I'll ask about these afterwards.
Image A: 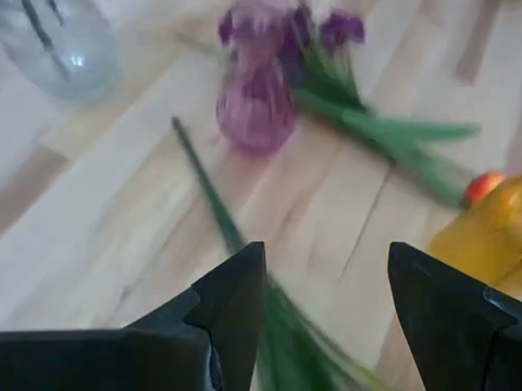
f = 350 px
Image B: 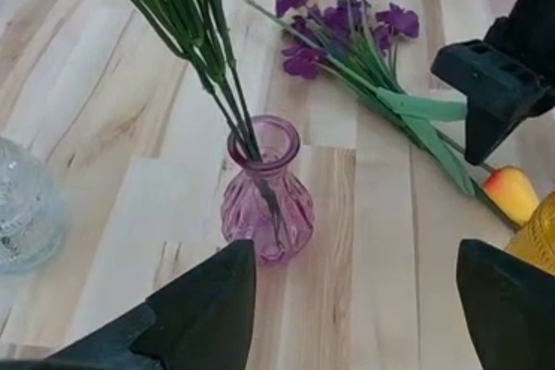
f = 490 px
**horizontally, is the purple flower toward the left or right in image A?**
right

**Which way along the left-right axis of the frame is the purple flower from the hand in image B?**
right

